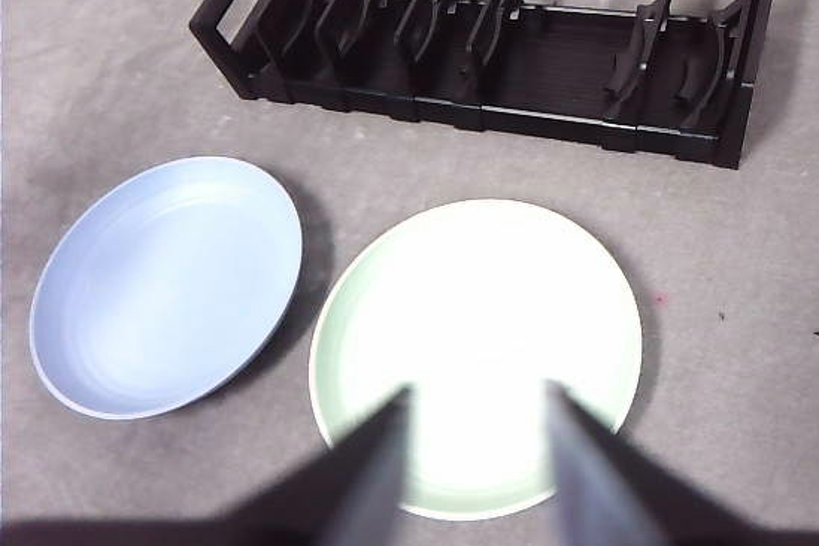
How much further along its pointing direction must the tool tip go to reach the level of the green plate near [478, 343]?
Answer: Approximately 10.3 inches.
How far above or below the gripper's pointing line is the plate rack near [493, 45] in the wrist camera image?
Answer: 1.7 inches up.
From the fingertips, how far forward (along the gripper axis) is the blue plate near [169, 285]?
Answer: Approximately 13.1 inches.
